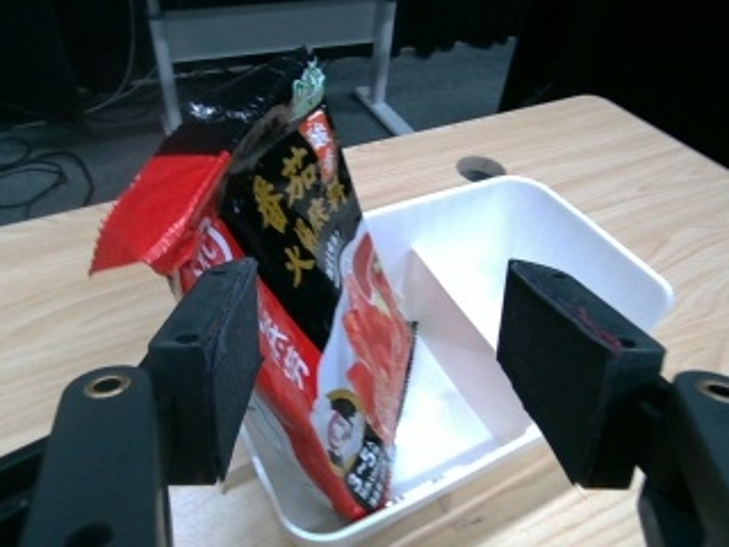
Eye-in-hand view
The point at (69, 288) and the point at (203, 235): which is further from the camera?
point at (69, 288)
I'd like the distance from the camera to the point at (240, 190). (in inches) Just the number.
7.6
Depth to the point at (522, 368), please. (in inches) Just the number.
3.8
For this image, determine the depth of the point at (130, 295). (in inches) Just the number.
13.7
Of the point at (44, 94) and the point at (427, 67), is the latter farther from the camera?
yes
Please estimate how far the point at (522, 368) lies from the point at (203, 235). (in inches) Just the number.
4.4
